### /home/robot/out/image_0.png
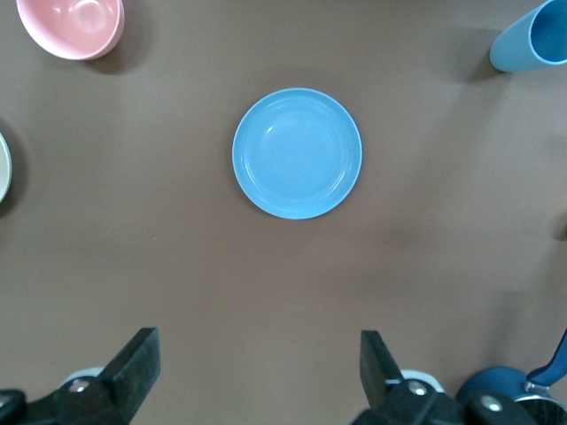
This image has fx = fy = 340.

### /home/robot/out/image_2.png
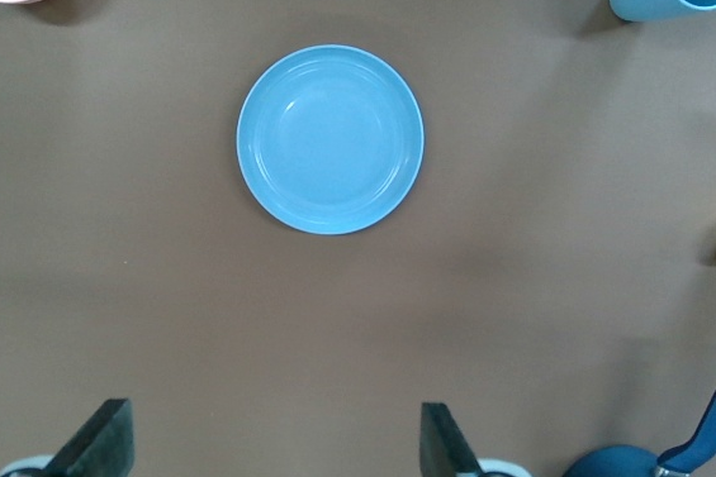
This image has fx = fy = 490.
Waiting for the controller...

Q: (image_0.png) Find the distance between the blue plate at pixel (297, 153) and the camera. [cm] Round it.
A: 55 centimetres
